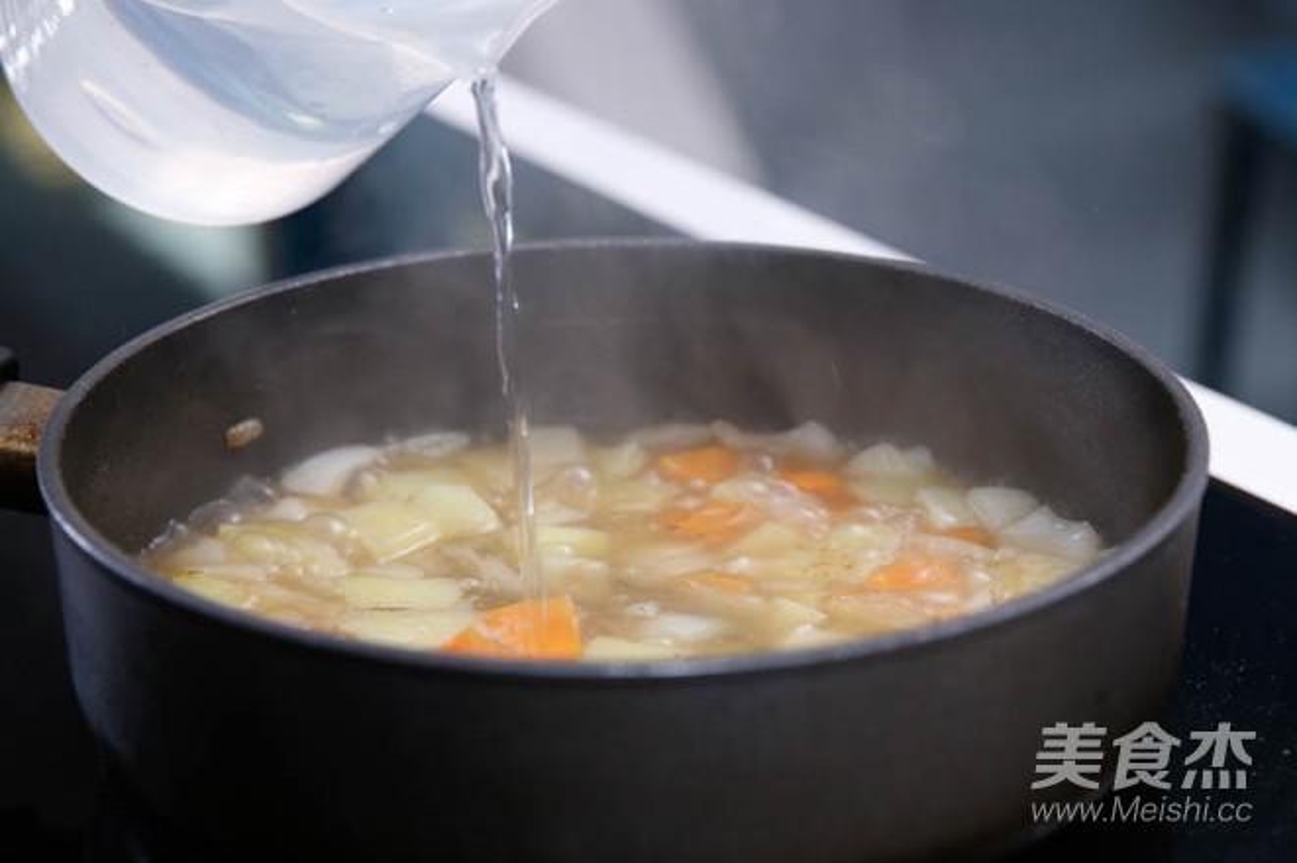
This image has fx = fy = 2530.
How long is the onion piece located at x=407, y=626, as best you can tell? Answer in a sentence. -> At its longest, the onion piece located at x=407, y=626 measures roughly 0.032 meters.
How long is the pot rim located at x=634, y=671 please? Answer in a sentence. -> Physically, the pot rim located at x=634, y=671 is about 0.221 meters in length.
